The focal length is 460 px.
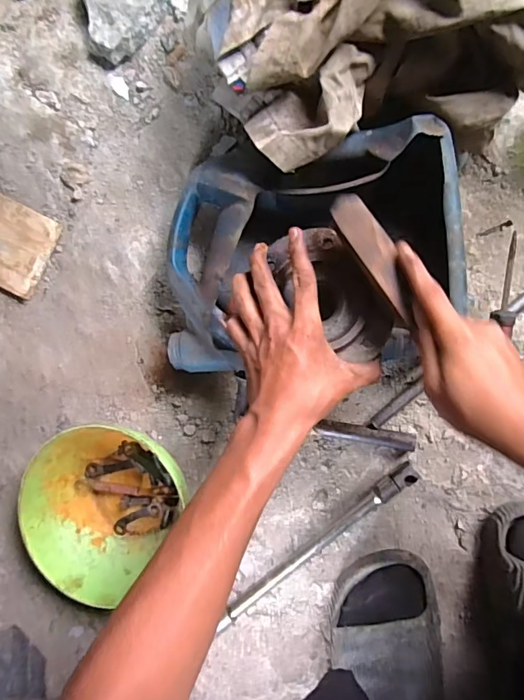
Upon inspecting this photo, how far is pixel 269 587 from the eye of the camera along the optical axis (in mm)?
516

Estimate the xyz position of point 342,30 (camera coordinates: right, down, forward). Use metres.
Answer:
(0.067, -0.265, 0.378)

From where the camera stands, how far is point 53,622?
58.8 centimetres

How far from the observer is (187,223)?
51.8cm

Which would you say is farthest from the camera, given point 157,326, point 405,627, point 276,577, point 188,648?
point 157,326

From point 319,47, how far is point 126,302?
1.125 feet

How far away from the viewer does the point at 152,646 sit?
0.296m

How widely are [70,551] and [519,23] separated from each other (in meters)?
0.687

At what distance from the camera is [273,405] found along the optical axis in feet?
1.216

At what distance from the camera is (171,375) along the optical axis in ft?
1.875

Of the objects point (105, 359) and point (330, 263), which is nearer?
point (330, 263)

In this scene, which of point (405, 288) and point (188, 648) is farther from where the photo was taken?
point (405, 288)

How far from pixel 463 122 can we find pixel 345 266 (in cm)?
18.4

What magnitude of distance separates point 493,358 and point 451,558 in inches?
11.08

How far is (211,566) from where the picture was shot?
324mm

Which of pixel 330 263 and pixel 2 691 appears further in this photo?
pixel 2 691

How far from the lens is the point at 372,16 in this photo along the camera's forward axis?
0.382 metres

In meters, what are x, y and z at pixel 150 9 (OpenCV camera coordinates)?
(-0.123, -0.380, 0.524)

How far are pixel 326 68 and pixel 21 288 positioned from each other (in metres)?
0.421

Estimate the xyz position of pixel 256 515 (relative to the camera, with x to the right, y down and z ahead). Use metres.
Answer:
(-0.003, 0.123, 0.346)

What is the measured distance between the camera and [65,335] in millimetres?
580

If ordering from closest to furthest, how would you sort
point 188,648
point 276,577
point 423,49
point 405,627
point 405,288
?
point 188,648
point 405,288
point 423,49
point 405,627
point 276,577

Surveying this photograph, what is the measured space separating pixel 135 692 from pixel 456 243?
42.3cm
